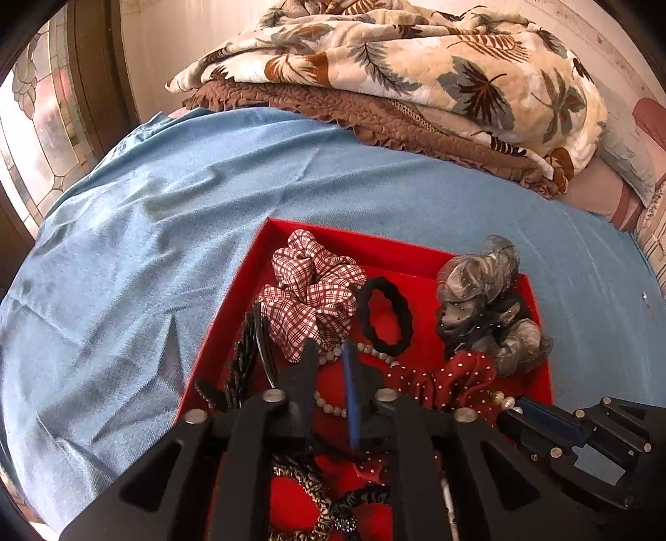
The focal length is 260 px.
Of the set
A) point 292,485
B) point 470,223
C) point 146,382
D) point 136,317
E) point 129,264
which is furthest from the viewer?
point 470,223

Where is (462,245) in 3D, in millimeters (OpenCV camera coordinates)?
(139, -36, 246)

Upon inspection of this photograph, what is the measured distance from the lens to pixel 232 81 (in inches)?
15.08

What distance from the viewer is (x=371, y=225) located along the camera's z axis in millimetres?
250

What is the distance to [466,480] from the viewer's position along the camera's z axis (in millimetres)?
43

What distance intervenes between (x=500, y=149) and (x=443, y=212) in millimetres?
225

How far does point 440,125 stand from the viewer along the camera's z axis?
33.7 centimetres

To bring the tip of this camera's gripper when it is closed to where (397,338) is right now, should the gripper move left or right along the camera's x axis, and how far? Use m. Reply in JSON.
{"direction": "right", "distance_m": 0.048}

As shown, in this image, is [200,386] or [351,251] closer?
[200,386]

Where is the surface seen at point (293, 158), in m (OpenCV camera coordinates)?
(-0.052, -0.166, 0.323)

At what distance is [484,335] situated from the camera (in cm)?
13.4

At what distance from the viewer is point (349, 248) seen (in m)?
0.201

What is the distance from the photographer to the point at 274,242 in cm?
19.9

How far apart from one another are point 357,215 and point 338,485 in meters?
0.234

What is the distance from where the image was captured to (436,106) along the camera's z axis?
11.90 inches

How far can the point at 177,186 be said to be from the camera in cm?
27.0

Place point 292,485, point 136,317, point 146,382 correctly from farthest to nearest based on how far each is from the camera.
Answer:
point 136,317, point 146,382, point 292,485

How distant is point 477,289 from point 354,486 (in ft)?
0.475

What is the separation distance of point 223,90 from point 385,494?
63.8 centimetres

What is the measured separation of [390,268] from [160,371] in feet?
0.643

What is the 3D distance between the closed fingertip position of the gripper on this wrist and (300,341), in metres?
0.021

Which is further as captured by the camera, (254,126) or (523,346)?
(254,126)

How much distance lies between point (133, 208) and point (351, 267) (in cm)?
25.1

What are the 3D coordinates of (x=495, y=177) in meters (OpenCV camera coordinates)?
(0.292, -0.181, 0.361)

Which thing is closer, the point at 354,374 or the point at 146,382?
the point at 354,374

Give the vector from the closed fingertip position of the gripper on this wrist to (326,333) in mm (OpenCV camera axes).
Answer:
(-2, -1, 24)

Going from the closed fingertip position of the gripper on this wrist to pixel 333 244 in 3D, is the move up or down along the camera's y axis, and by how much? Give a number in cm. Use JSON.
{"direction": "up", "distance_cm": 6.2}
